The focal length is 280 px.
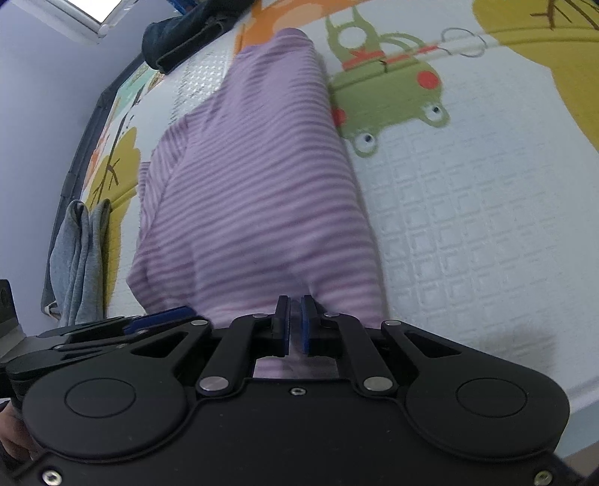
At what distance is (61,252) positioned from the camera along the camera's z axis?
331 mm

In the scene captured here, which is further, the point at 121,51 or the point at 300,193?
the point at 121,51

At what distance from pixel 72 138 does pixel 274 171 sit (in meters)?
1.814

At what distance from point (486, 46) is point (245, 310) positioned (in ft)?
0.966

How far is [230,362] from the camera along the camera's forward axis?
0.062m

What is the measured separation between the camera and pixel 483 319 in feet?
0.418

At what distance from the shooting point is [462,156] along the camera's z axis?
0.514 ft

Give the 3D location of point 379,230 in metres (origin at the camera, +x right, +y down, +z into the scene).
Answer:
(0.051, -0.004, 0.173)

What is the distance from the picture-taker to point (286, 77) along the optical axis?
205 mm

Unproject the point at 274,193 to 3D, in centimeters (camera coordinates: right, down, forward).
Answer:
(-1.5, -2.8, 17.2)

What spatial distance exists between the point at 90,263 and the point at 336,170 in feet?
1.198

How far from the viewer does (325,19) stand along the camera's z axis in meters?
0.266

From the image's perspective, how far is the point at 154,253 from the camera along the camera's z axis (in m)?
0.215

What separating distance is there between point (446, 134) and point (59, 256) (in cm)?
54.4

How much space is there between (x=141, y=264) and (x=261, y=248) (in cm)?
12.7

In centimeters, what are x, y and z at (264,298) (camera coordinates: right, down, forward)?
(-2.2, 3.8, 16.8)

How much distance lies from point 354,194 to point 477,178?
83mm

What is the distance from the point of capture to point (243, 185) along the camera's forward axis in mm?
188

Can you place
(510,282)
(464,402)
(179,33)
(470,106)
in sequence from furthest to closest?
(179,33), (470,106), (510,282), (464,402)

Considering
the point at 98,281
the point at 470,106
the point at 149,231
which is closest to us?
the point at 470,106

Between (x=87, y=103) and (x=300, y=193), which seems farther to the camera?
(x=87, y=103)

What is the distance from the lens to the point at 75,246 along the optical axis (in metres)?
0.325

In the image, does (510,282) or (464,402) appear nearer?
(464,402)
